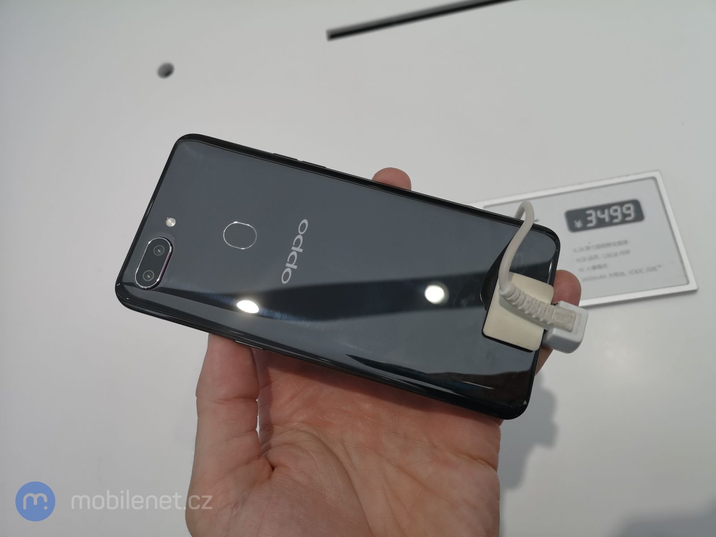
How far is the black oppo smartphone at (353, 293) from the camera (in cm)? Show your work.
Edge pixels: (140, 222), (541, 341)
Physical size across the view: about 15.8 cm
Size in the image = sqrt((541 - 140)^2 + (341 - 222)^2) = 418 px
Focal length: about 560 px
Depth = focal length * physical size / size in the image = 560 * 15.8 / 418 = 21.2 cm
